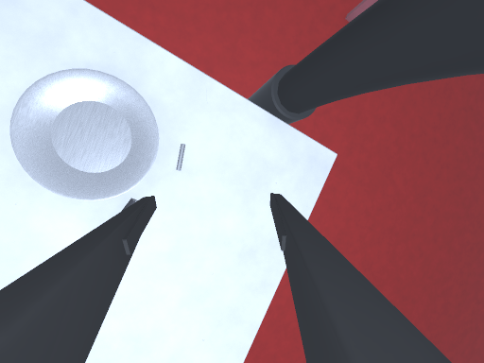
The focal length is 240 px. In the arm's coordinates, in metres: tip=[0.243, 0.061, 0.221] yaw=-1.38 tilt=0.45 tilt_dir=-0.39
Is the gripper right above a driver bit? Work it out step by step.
Driver bit: pixel (181, 157)
Spot straight below the gripper: (184, 173)
Offset right in the picture ≈ -0.005 m
Offset up in the picture ≈ 0.025 m
Picture right, in the arm's axes = (cos(yaw), sin(yaw)) = (cos(-1.38), sin(-1.38)) = (0.190, -0.982)
Picture up, in the arm's axes = (-sin(yaw), cos(yaw)) = (0.982, 0.190)
Move = offset right × picture right + offset up × picture up = -0.005 × (0.190, -0.982) + 0.025 × (0.982, 0.190) = (0.024, 0.010) m
Target = tip + move = (0.243, 0.061) + (0.024, 0.010) = (0.267, 0.071) m
Distance to move = √(0.024² + 0.010²) = 0.026 m
Lined up (within 0.02 m)? 0.026 ≥ 0.02, so no
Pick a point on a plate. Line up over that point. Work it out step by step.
Plate: pixel (84, 134)
Spot straight below the gripper: (184, 173)
Offset right in the picture ≈ -0.132 m
Offset up in the picture ≈ 0.058 m
Picture right, in the arm's axes = (cos(yaw), sin(yaw)) = (cos(-1.38), sin(-1.38)) = (0.190, -0.982)
Picture up, in the arm's axes = (-sin(yaw), cos(yaw)) = (0.982, 0.190)
Move = offset right × picture right + offset up × picture up = -0.132 × (0.190, -0.982) + 0.058 × (0.982, 0.190) = (0.032, 0.141) m
Target = tip + move = (0.243, 0.061) + (0.032, 0.141) = (0.275, 0.202) m
Distance to move = √(0.032² + 0.141²) = 0.145 m
Lined up before moving (within 0.02 m)? 0.145 ≥ 0.02, so no
